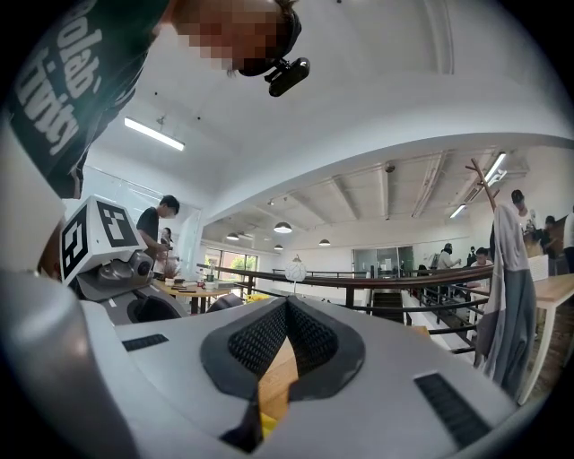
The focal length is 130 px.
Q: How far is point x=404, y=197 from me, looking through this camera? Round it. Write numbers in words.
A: three hundred seventy-two centimetres
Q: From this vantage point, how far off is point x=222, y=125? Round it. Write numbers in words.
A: two hundred twenty-one centimetres
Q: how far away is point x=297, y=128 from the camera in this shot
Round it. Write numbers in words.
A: one hundred eighty-eight centimetres
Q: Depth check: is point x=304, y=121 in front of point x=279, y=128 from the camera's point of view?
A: yes
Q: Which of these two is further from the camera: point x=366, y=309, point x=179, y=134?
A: point x=179, y=134
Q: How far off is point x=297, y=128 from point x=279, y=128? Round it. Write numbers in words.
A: fifty-two centimetres
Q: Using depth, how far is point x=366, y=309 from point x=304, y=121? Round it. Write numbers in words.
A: two hundred fifty-seven centimetres
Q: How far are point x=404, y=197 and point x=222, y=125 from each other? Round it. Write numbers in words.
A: five hundred fifty-nine centimetres
